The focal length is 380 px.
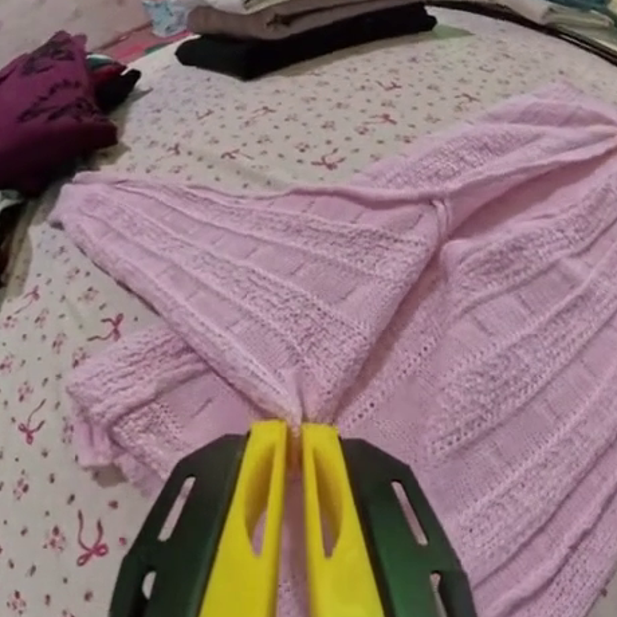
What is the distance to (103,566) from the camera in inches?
6.49

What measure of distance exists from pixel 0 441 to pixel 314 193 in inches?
12.65

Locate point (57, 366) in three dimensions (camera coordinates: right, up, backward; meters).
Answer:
(-0.203, -0.035, -0.265)

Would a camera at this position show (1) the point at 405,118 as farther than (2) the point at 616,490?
Yes

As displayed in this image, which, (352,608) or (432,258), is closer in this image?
(352,608)

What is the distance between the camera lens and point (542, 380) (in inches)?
6.77

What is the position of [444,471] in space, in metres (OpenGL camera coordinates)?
(0.062, -0.069, -0.152)

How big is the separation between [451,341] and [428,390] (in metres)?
0.028

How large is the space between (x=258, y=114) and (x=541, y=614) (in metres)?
0.529

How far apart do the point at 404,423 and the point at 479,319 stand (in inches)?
2.67

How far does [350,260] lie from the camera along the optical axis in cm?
24.4

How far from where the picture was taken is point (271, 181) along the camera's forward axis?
34.6cm

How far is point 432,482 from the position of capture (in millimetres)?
149

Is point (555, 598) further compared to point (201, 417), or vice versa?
point (201, 417)

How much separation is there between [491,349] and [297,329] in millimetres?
106

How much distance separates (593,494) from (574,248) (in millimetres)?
155

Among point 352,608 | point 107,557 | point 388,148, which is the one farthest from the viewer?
point 388,148

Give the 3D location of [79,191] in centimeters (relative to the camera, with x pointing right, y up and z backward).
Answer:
(-26.0, 15.5, -40.1)

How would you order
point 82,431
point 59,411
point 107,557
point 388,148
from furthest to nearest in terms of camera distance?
point 388,148, point 59,411, point 82,431, point 107,557

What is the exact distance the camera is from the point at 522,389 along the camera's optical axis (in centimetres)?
16.9

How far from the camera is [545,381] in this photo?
172 millimetres

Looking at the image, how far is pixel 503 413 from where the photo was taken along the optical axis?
6.42 inches

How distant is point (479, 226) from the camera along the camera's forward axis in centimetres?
25.1
